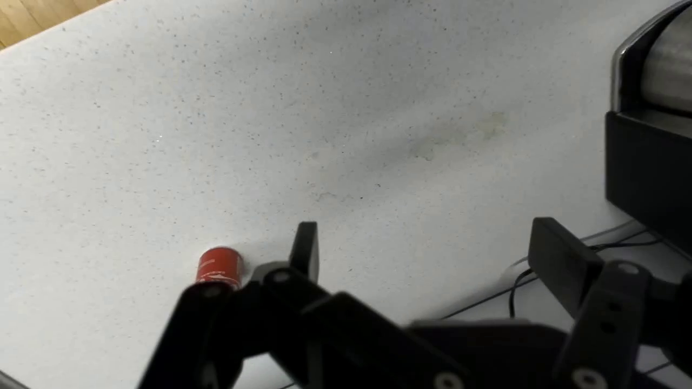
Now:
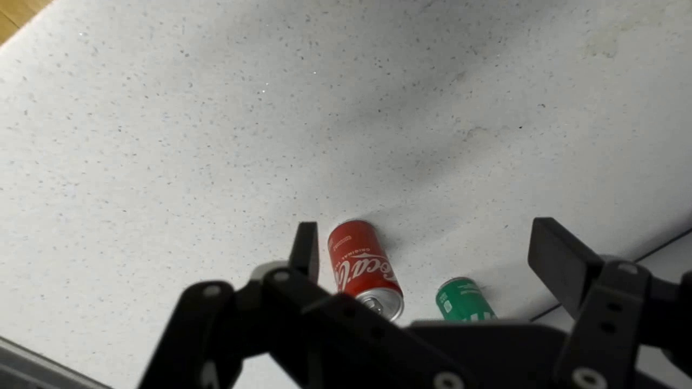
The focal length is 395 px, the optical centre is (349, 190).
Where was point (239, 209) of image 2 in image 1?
[126, 224]
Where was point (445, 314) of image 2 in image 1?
hidden
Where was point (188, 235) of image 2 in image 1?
[79, 238]
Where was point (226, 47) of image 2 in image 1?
[131, 106]
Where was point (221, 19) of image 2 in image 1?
[130, 86]
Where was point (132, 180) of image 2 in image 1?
[36, 188]
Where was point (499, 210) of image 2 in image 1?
[344, 256]
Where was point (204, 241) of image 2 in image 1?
[92, 245]
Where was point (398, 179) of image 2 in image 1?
[262, 221]
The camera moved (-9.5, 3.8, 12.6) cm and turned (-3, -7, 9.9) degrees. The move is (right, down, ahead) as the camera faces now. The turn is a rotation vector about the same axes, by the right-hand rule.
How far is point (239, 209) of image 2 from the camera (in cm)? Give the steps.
Same point in image 1: (126, 224)
Lens distortion: small
Without the rotation = (126, 224) rotated by (3, 7, -9.9) degrees = (193, 233)
Shift in x = 193 − 239 = -46 px
Pixels from centre = 193 − 349 = -156 px
Depth = (focal length × move right − pixels from centre × move ahead) ÷ shift = (395 × (-9.5) − (-156) × 12.6) ÷ (-46) = (-3752.5 − (-1965.6)) ÷ (-46) = -1786.9 ÷ (-46) = 38.8 cm
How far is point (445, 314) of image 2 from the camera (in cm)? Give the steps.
Same point in image 1: hidden, so can't triangulate
Estimated depth ≈ 48.2 cm
